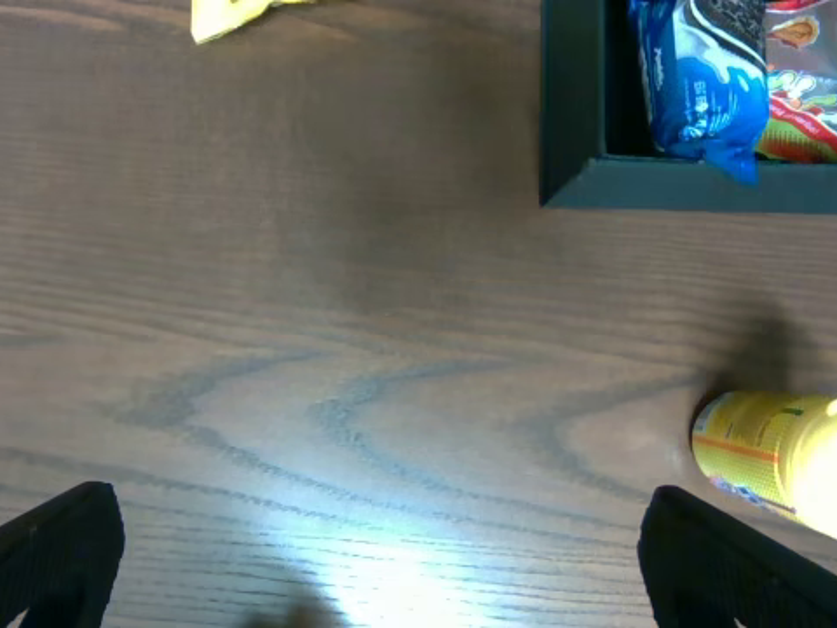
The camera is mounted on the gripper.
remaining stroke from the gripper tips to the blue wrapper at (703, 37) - 17.6 cm.
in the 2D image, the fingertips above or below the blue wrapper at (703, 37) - Below.
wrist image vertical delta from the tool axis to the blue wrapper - Up 7.3 cm.
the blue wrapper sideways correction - Right 13.0 cm.
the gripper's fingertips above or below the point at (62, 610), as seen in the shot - Above.
